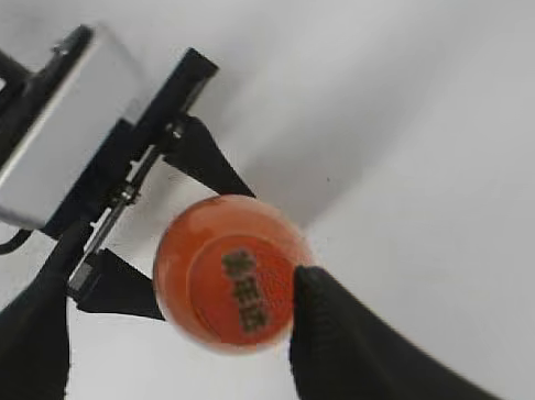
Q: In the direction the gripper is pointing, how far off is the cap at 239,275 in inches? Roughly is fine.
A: 1 inch ahead.
